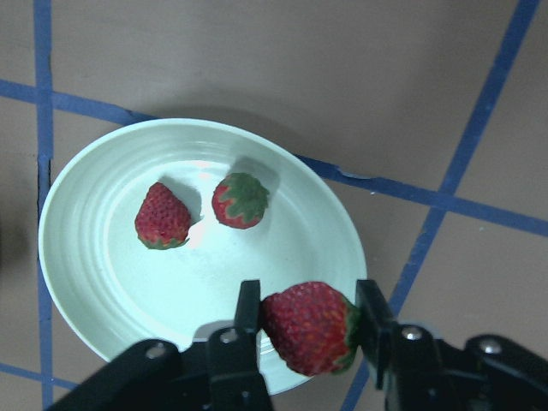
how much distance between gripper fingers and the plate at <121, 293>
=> 16.7 centimeters.
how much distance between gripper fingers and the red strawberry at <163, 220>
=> 10.6 centimeters.
